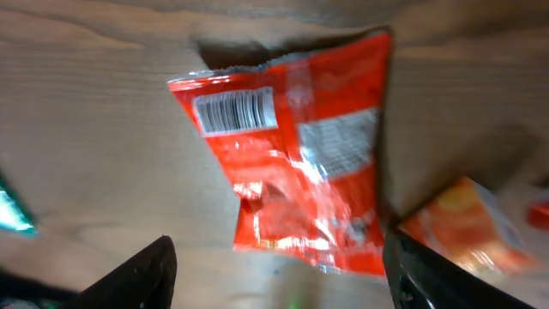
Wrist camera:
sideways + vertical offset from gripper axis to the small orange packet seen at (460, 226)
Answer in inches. Move the gripper 4.0 in right and 1.1 in down.
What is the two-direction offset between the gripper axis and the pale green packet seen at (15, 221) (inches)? The alignment correction needed for the pale green packet seen at (15, 221) in the tool frame is 11.5 in left and 5.1 in down.
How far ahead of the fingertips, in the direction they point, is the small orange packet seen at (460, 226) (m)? 0.050 m ahead.
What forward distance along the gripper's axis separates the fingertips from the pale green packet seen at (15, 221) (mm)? About 178 mm along the axis.
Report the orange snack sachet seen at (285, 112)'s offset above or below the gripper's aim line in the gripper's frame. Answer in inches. It's 1.3 in up.
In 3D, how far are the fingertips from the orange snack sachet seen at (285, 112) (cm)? approx 6.6 cm
